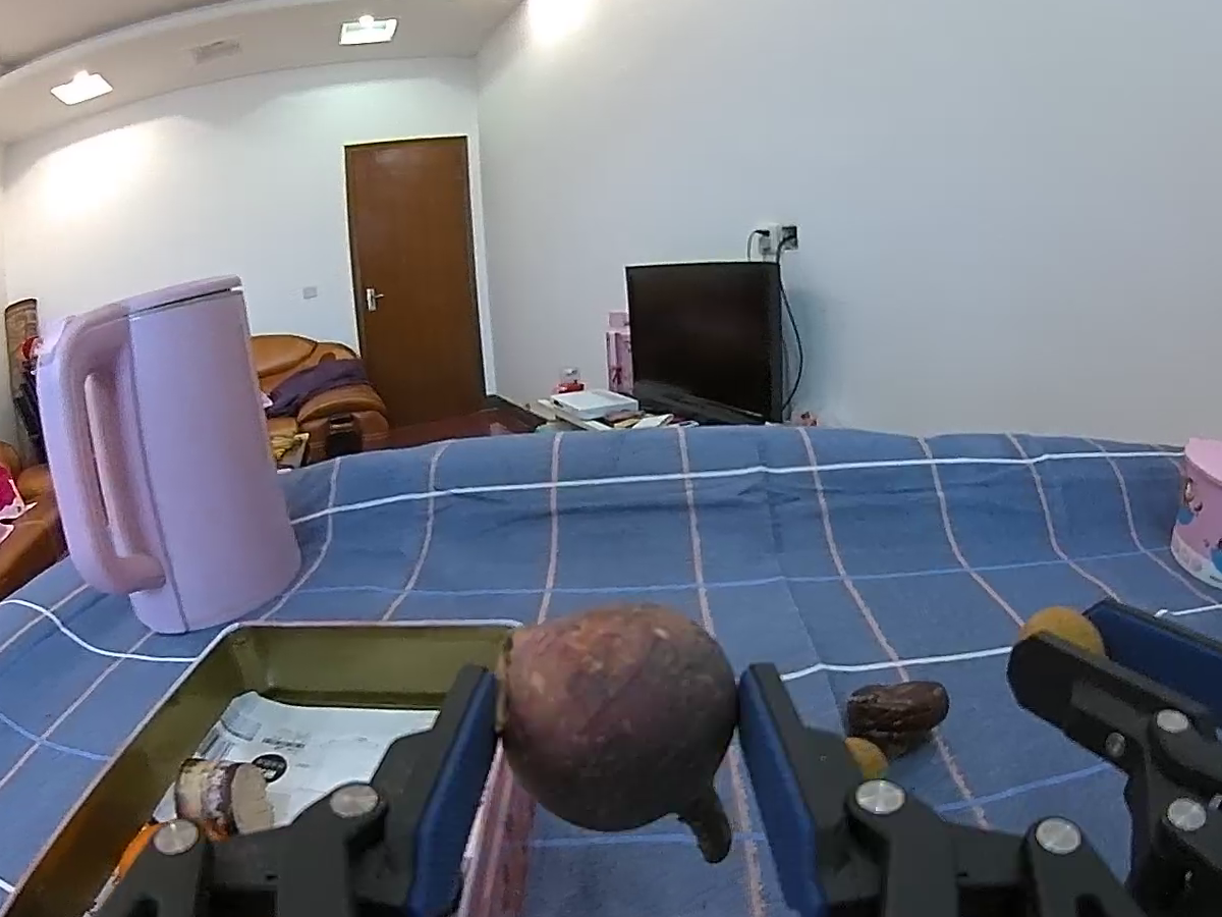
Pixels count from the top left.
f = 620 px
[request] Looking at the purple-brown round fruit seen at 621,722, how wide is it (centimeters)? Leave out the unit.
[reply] 4.3
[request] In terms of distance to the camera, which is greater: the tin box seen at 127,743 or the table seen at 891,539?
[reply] table
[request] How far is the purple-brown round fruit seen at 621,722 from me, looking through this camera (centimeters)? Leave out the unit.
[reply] 10.3
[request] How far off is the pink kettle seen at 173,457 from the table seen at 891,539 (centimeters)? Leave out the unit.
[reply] 45.1
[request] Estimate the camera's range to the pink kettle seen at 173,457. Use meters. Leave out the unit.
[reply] 0.298
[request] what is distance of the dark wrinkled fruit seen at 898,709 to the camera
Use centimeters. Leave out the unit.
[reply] 21.3
